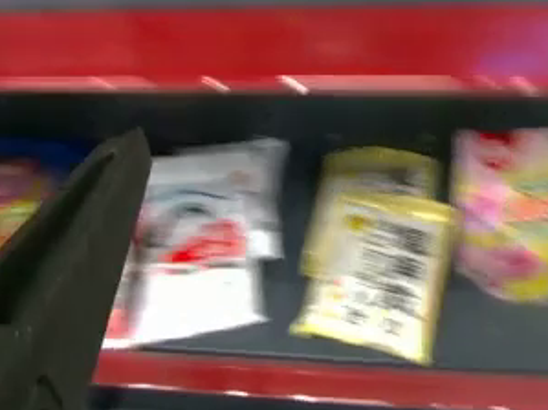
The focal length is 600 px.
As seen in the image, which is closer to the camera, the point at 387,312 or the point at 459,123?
the point at 387,312

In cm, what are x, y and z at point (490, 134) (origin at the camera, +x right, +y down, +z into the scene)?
(19.3, -6.2, 51.6)

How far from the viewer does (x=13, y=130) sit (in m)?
0.888

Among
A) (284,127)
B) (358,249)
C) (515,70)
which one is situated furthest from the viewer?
(284,127)

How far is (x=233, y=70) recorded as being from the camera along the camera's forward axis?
302mm

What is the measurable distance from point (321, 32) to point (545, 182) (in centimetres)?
32.3

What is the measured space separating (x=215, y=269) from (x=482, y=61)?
1.489 ft

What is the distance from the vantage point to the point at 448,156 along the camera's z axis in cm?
75.1

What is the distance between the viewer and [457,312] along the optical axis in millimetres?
629

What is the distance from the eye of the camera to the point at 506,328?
609 millimetres

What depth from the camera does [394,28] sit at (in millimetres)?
277

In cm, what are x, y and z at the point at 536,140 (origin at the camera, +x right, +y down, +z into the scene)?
(23.1, -5.6, 50.8)

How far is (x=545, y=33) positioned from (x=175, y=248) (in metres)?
0.505

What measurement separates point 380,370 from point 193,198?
0.288 metres

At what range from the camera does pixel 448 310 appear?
2.071 ft

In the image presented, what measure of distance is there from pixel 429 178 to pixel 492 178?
20.3 cm

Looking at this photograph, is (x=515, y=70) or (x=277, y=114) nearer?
(x=515, y=70)

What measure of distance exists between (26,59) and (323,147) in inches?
20.13

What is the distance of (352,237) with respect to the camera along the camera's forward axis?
677mm

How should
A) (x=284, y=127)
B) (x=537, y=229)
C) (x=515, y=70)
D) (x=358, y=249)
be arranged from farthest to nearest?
1. (x=284, y=127)
2. (x=358, y=249)
3. (x=537, y=229)
4. (x=515, y=70)

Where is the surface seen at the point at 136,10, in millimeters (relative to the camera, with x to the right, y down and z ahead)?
(-67, -97, 303)

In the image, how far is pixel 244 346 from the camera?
643 millimetres

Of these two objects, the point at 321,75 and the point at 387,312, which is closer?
the point at 321,75
